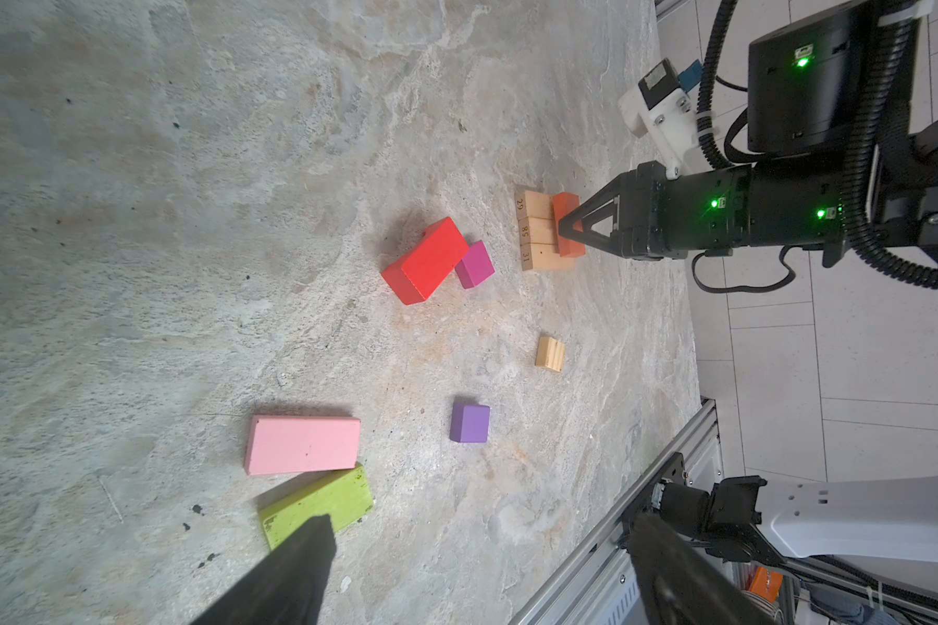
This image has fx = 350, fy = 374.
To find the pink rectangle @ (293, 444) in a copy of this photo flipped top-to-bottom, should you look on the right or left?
left
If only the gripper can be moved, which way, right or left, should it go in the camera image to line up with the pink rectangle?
left
